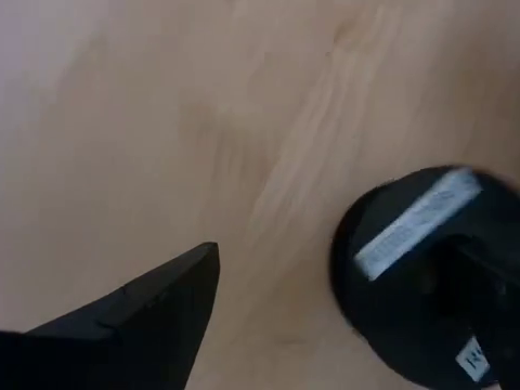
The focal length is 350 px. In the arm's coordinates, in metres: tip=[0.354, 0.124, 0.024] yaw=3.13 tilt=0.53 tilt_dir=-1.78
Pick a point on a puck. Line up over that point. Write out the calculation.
Puck: at (428, 255)
Going straight down, the gripper lands at: (321, 259)
Gap right in the image ~ 0.027 m
Gap up in the image ~ 0.001 m
Image right, in the arm's axes = (cos(yaw), sin(yaw)) = (cos(3.13), sin(3.13)) = (-1.000, 0.012)
Image up, in the arm's axes = (-sin(yaw), cos(yaw)) = (-0.012, -1.000)
Move = gap right * image right + gap up * image up = 0.027 * (-1.000, 0.012) + 0.001 * (-0.012, -1.000) = (-0.027, -0.001) m
New position = tip + move = (0.354, 0.124) + (-0.027, -0.001) = (0.327, 0.123) m
Length of the move = sqrt((-0.027)**2 + (-0.001)**2) = 0.027 m
Lined up to begin with (within 0.02 m)? 0.027 >= 0.02, so no
